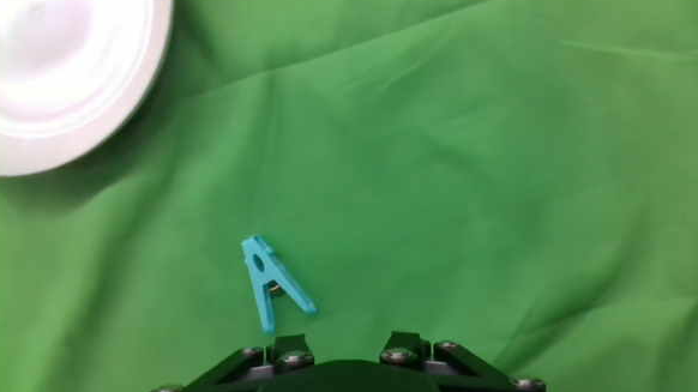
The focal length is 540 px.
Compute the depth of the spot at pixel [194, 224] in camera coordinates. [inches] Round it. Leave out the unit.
13
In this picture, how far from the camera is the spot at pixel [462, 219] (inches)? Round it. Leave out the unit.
12
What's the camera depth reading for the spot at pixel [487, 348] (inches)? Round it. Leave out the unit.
12
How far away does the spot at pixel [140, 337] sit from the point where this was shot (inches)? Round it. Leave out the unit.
13
